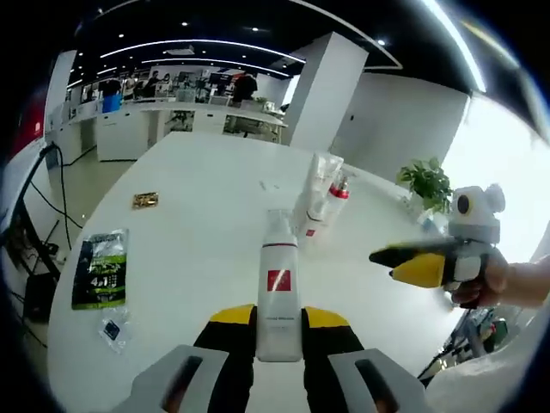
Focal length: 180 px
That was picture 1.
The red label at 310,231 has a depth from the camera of 32.5 centimetres.
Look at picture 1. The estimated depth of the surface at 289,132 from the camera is 251.7 centimetres.
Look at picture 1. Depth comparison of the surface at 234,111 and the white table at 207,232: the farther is the surface at 234,111.
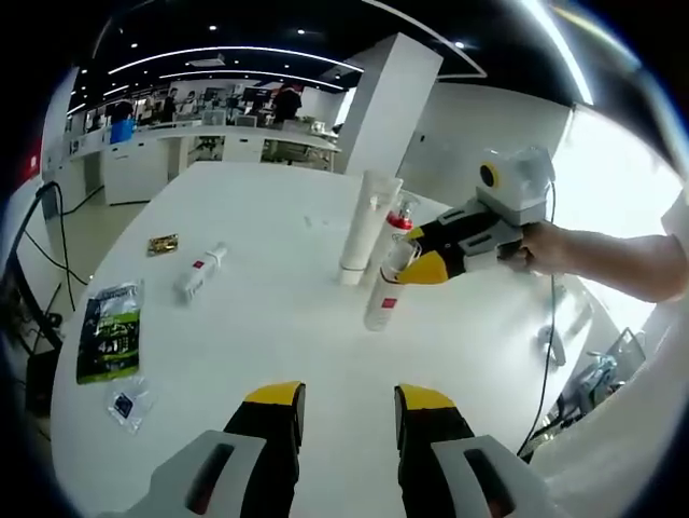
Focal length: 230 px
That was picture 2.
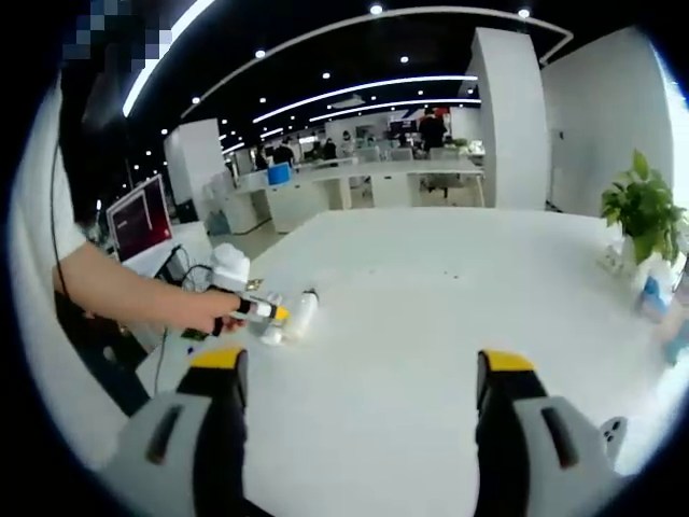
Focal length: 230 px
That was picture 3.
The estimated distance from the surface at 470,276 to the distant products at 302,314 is 41.2 centimetres.
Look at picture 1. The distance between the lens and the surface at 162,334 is 16.0 centimetres.
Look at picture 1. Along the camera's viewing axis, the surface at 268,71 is 435.5 centimetres out.
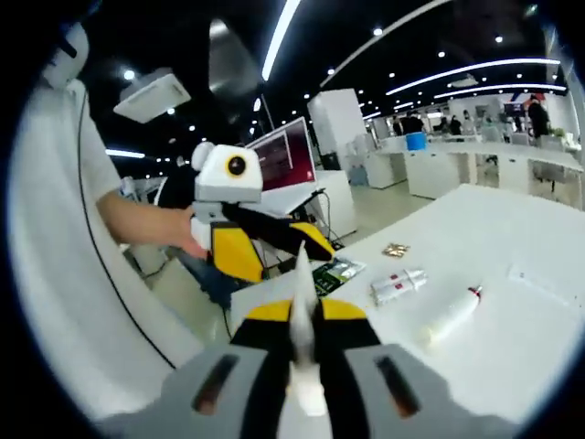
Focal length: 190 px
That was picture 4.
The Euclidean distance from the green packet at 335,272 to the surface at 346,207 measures 176.0 centimetres.
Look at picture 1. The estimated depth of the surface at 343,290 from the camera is 30.9 centimetres.
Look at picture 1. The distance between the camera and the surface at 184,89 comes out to 271.2 centimetres.
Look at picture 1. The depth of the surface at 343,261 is 37.2 centimetres.
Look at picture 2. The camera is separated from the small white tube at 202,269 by 26.6 centimetres.
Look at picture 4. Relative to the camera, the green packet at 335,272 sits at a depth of 48.7 centimetres.
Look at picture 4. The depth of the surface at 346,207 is 218.4 centimetres.
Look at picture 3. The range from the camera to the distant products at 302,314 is 44.8 centimetres.
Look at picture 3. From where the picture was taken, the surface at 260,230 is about 366.0 centimetres away.
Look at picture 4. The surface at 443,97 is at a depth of 375.8 centimetres.
